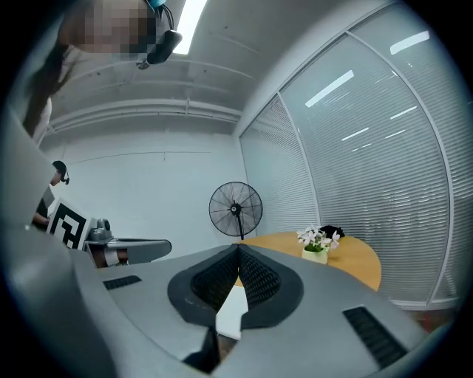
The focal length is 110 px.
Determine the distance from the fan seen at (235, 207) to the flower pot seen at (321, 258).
128.2cm.
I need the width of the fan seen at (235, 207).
78.9cm.
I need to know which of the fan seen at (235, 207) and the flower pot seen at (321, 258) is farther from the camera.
The fan.
